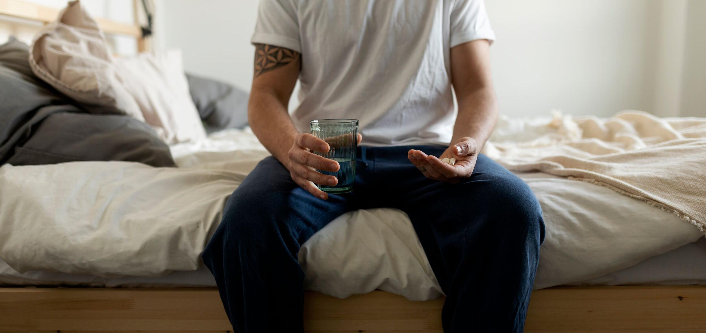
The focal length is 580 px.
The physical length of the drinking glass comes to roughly 12 centimetres.
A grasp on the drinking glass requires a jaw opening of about 7 centimetres.
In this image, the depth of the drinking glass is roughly 94 centimetres.
